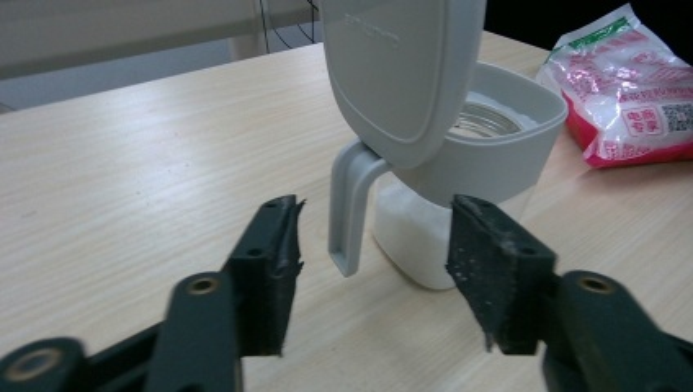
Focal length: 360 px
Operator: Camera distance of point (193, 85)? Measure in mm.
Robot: 418 mm
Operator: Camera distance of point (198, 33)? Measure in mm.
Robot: 1484 mm
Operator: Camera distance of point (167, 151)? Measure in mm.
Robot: 315 mm
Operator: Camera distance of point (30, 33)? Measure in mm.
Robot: 1200 mm
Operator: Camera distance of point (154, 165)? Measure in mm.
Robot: 298 mm
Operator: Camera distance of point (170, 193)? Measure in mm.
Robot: 272 mm
